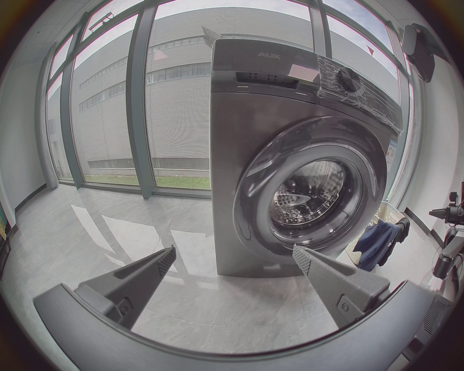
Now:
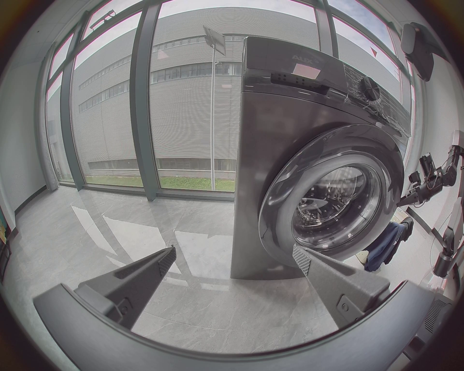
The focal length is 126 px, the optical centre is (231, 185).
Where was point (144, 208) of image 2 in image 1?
[140, 205]
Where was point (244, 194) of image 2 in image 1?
[219, 190]
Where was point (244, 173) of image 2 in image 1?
[217, 169]
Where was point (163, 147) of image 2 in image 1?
[162, 146]
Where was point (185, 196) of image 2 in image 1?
[179, 195]
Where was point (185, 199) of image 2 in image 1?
[180, 198]
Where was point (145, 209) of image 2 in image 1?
[141, 207]
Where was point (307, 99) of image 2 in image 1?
[278, 95]
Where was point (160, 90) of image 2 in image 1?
[158, 90]
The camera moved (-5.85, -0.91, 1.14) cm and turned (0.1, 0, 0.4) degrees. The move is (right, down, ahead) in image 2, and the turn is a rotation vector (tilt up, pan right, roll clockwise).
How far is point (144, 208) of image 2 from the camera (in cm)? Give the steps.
Match in image 1: (140, 205)
Lens distortion: too large to triangulate
Depth ≈ 97.5 cm
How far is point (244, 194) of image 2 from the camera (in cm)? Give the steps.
Match in image 1: (219, 190)
Lens distortion: small
Corrected for the turn = (219, 190) rotated by (-0.1, 0, -0.4) degrees = (219, 190)
Parallax in x = 219 − 244 = -25 px
Pixels from centre = 219 − 231 = -12 px
Depth = (focal length × move right − pixels from centre × move ahead) / parallax = (126 × (-5.85) − (-12) × 1.14) / (-25) = (-737.1 − (-13.68)) / (-25) = -723.42 / (-25) = 28.9 cm
